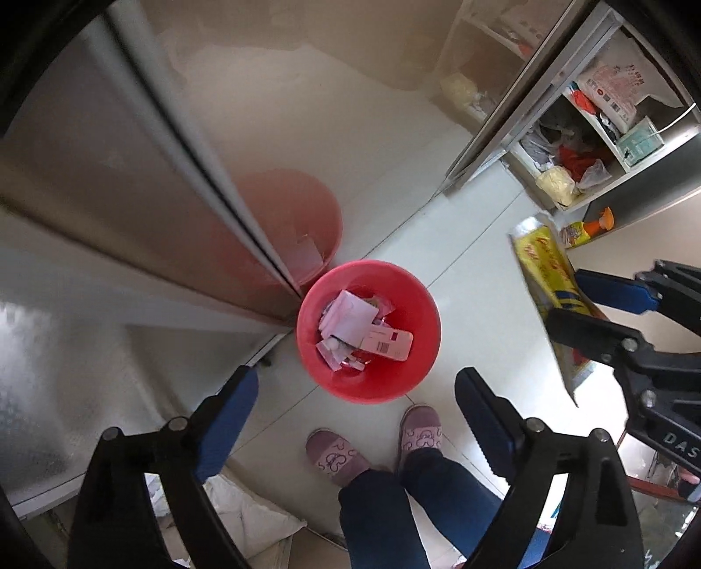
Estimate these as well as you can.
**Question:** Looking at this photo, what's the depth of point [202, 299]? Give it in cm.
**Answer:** 15.1 centimetres.

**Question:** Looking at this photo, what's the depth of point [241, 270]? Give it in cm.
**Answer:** 18.0 centimetres.

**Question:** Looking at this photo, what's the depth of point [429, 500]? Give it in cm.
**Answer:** 37.0 centimetres.

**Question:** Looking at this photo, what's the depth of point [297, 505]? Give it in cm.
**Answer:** 50.0 centimetres.

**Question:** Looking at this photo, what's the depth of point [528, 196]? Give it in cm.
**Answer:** 70.7 centimetres.

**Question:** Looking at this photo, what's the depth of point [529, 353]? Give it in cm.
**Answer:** 62.1 centimetres.

